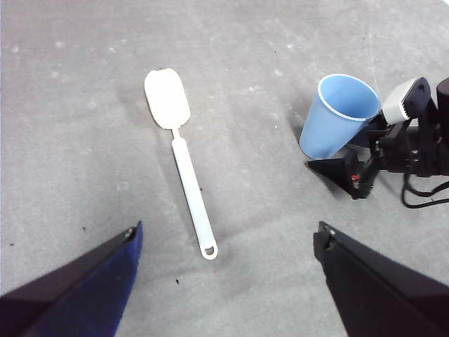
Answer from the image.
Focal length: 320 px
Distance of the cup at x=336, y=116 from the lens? 15.5 inches
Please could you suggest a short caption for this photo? Robot gripper above a grey work surface
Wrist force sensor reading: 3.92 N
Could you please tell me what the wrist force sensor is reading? The wrist force sensor is reading 3.92 N.
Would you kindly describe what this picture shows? A white spatula lies on a speckled grey surface while a black robotic hand at the right holds a blue cup, and two dark gripper fingers reach in from the bottom edge.
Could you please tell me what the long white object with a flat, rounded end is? A white spatula
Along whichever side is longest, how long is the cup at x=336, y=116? 4.8 inches
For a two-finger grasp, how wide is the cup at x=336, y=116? 2.9 inches
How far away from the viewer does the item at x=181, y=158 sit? 16.4 inches
